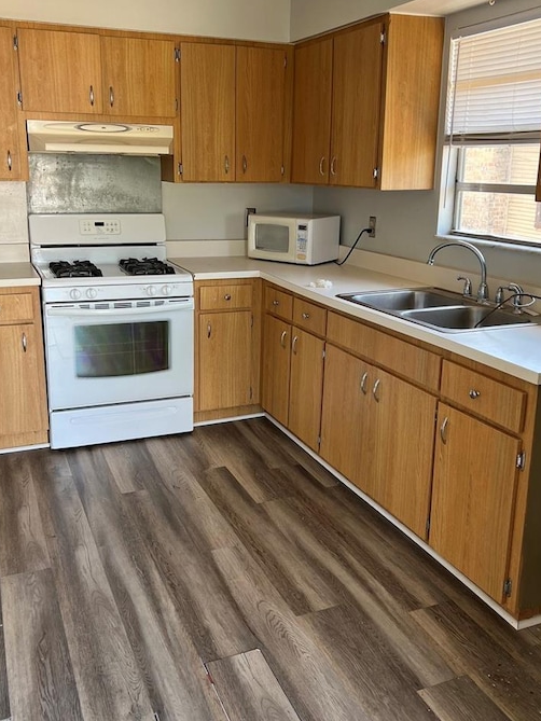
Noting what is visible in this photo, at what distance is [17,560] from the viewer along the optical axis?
2730 mm

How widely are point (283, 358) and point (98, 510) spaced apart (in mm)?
1300

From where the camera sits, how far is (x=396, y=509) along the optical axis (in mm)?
2932

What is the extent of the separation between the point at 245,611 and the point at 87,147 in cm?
258

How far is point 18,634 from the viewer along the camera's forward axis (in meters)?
2.32

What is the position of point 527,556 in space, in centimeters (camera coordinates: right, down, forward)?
(84, 64, 227)

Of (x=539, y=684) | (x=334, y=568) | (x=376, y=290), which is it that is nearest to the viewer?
(x=539, y=684)

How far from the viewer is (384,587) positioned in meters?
2.60

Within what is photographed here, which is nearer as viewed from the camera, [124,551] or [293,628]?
[293,628]

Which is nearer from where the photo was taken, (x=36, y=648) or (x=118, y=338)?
(x=36, y=648)

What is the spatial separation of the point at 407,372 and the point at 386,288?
2.51 feet

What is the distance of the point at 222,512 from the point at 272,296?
1312mm

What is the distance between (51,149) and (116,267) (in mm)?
743

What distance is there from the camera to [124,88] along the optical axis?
3.78 metres

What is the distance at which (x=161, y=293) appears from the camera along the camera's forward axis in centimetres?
369

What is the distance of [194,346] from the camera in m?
3.91

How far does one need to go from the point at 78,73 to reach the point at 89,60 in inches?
3.9

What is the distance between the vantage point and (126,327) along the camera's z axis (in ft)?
12.1

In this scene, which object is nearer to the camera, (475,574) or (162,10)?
(475,574)

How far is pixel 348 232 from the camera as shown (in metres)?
4.24

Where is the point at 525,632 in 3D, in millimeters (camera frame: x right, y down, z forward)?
(867, 922, 2364)

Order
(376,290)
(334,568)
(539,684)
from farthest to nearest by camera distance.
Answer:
(376,290) > (334,568) > (539,684)

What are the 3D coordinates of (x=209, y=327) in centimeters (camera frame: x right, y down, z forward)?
(-35, -19, 392)
